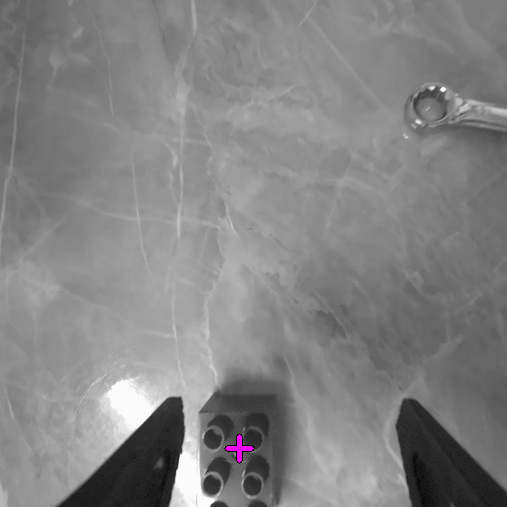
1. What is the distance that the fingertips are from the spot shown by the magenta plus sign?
44 mm
